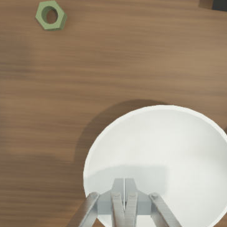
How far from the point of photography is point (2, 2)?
0.18 metres

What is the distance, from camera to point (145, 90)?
186 mm

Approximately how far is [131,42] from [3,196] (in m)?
0.19

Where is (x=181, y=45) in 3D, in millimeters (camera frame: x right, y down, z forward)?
(56, -56, 176)

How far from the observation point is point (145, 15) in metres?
0.17

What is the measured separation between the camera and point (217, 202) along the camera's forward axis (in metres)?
0.18

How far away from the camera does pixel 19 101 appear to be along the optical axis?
0.19 metres

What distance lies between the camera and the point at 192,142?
185 millimetres

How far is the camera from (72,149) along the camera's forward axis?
0.20m

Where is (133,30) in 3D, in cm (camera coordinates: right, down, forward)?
(1.7, -6.8, 17.6)

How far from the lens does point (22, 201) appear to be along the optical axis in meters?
0.22

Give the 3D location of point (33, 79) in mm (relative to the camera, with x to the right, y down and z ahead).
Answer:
(-69, -29, 190)

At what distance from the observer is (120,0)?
0.17 metres
